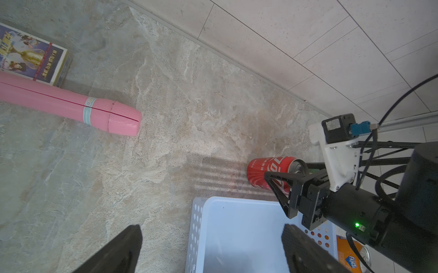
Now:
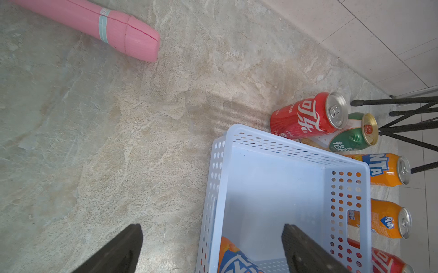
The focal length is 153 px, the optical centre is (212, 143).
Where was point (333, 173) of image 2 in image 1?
hidden
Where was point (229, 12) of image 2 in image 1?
[206, 76]
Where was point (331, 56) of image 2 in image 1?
[298, 101]
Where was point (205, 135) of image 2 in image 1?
[186, 193]
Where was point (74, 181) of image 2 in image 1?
[54, 264]
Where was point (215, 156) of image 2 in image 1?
[195, 218]
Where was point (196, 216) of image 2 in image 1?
out of view
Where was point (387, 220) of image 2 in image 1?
[351, 260]
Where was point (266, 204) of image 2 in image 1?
[245, 252]
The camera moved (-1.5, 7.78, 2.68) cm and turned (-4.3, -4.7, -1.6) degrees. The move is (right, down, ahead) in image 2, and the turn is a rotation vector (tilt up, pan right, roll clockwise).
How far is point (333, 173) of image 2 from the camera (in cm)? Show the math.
In image 1: hidden, so can't triangulate
Estimated depth ≈ 35.6 cm
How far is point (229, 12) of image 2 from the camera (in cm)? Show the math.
In image 1: (206, 76)
Lens distortion: small, but non-square pixels can throw off triangulation
Estimated depth ≈ 30.3 cm
